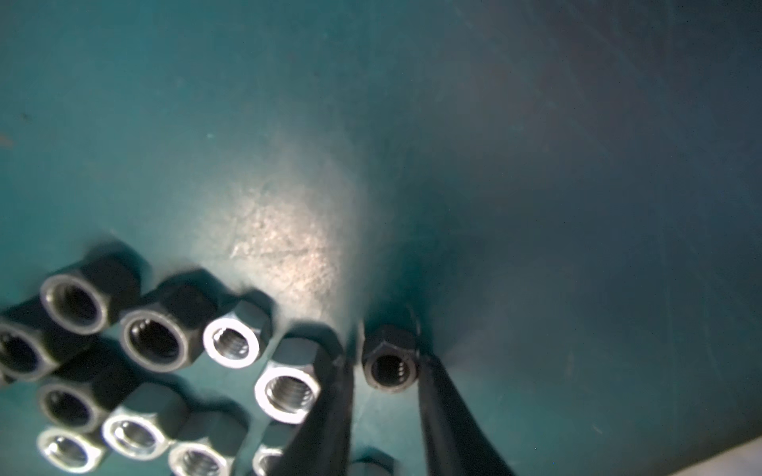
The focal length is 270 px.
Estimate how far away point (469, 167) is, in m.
0.08
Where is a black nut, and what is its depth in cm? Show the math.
Location: (390, 349)
Endpoints: (362, 358), (417, 359)
Apparent size = √((417 - 362)² + (359 - 358)²) = 55 px
Physical size ≈ 1.8 cm
Depth = focal length × physical size / apparent size = 270 × 1.8 / 55 = 8.8 cm
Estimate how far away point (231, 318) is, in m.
0.09
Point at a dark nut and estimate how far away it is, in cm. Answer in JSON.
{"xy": [157, 344], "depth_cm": 9.0}
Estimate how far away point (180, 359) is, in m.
0.09
